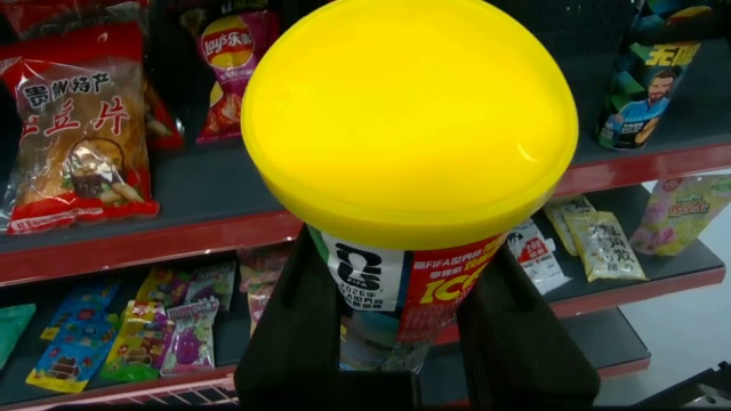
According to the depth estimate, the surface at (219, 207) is 45.4 centimetres from the camera.
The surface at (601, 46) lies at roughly 70.9 centimetres from the camera.
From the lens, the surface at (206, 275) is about 87.1 centimetres away.
